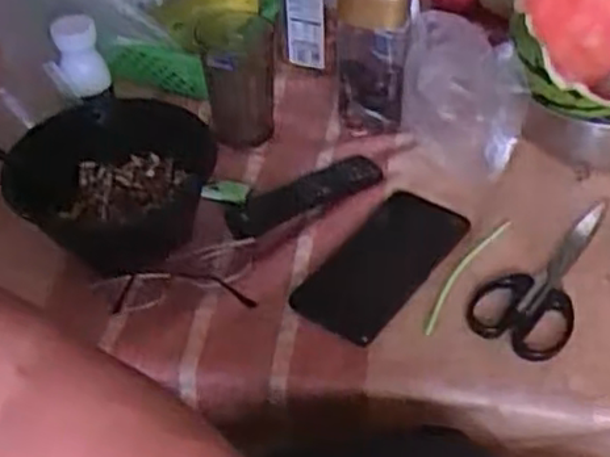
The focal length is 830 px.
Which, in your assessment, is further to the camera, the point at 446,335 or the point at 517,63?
the point at 517,63

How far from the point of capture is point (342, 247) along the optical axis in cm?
68.7

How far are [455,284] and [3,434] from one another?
0.405 meters

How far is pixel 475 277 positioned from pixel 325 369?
0.481 feet

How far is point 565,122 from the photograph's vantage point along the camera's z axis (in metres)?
0.706

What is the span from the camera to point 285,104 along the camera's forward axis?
819 mm

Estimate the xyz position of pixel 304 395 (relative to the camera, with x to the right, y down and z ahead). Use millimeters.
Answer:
(0, 118, 588)

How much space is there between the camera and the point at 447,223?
0.699m

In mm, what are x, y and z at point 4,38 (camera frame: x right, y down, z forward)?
(-318, -201, 886)

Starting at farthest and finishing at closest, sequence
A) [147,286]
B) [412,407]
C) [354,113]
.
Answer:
[354,113] > [147,286] > [412,407]

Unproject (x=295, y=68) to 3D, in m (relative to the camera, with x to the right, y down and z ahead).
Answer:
(-0.011, -0.171, 0.893)

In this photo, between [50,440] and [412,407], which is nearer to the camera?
[50,440]

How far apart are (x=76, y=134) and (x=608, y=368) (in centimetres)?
46.9

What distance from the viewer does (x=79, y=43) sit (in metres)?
0.751

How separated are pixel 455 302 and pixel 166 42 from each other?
1.270 feet

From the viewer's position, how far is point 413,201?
0.717 m

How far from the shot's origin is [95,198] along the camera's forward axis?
2.327ft

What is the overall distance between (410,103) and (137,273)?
0.283 metres

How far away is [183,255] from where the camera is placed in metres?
0.670

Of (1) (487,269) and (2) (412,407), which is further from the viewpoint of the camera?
(1) (487,269)

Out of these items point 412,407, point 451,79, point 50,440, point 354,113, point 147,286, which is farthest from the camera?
point 354,113

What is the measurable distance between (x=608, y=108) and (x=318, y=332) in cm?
29.8

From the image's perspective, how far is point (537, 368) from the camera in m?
0.595
